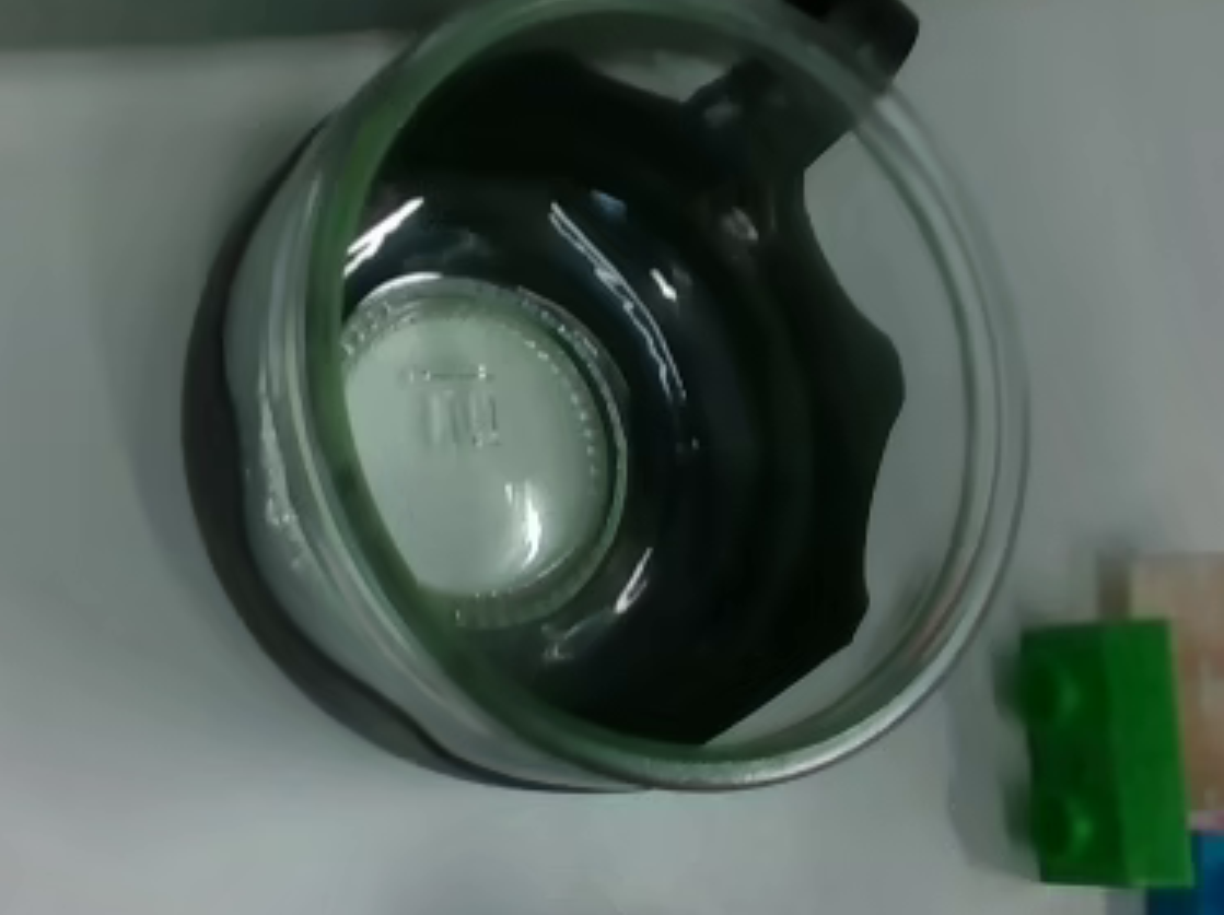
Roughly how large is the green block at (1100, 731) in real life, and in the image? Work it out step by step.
Actual size: about 3.0 cm
Opposite edges: (1091, 623), (1114, 885)
Apparent size = sqrt((1114 - 1091)^2 + (885 - 623)^2) = 263 px
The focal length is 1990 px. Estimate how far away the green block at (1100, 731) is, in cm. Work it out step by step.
Depth = focal length * actual size / apparent size = 1990 * 3.0 / 263 = 22.7 cm
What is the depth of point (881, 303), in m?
0.205
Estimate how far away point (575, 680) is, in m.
0.214
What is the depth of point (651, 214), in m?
0.214
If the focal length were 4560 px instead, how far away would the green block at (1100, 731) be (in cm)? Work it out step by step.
Depth = focal length * actual size / apparent size = 4560 * 3.0 / 263 = 52.0 cm
